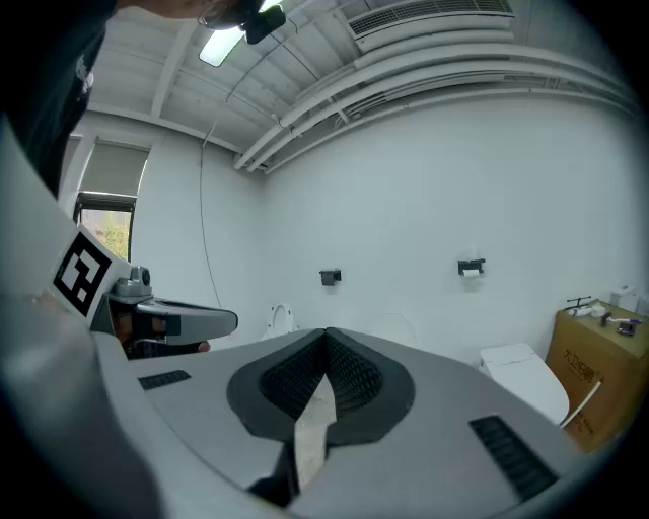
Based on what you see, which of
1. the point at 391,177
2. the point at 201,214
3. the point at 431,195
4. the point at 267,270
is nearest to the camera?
the point at 431,195

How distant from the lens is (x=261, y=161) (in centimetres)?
172.2

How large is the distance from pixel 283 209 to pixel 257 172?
34.55 inches

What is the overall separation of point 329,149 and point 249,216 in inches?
52.59

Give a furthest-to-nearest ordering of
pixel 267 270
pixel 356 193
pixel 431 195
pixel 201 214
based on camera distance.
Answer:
pixel 267 270 → pixel 201 214 → pixel 356 193 → pixel 431 195

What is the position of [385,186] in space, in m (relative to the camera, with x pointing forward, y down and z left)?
(1.162, -0.567, -0.501)

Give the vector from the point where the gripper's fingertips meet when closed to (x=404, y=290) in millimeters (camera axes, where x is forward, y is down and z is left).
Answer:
(976, 222, -609)

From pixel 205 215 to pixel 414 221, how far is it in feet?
6.95

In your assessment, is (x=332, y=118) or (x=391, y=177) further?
(x=332, y=118)

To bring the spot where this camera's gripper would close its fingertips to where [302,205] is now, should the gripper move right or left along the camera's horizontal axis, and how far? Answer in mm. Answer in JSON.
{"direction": "left", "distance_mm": 249}

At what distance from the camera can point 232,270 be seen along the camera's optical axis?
5.642ft

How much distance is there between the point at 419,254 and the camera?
102.4 centimetres

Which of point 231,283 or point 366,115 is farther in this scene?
point 231,283

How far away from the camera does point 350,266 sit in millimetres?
1350

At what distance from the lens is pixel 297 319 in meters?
1.71

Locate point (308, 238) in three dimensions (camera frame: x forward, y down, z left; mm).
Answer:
(1629, -169, 176)

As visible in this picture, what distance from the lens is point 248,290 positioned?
6.105ft

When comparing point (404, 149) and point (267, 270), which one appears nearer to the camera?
point (404, 149)

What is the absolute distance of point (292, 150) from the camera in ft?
5.90

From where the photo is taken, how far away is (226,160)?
5.570ft

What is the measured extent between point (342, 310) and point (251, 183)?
2085 mm

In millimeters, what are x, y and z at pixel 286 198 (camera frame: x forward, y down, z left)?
(1860, -718, 493)

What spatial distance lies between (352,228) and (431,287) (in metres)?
0.80

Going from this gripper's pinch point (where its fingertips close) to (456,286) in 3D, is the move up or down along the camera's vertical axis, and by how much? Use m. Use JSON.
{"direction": "down", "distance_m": 0.169}

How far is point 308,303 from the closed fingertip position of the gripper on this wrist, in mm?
1594

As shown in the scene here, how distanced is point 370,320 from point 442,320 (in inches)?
22.46

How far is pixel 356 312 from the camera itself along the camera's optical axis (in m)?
1.30
